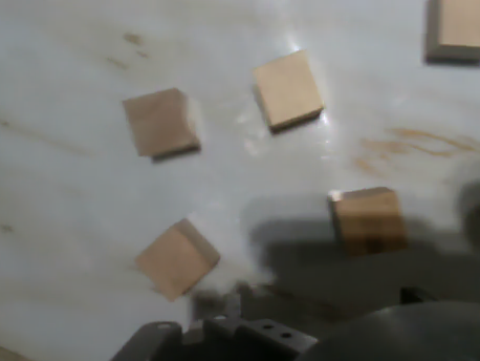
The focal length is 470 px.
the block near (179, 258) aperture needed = 3.6 centimetres.
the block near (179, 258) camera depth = 24.3 centimetres.
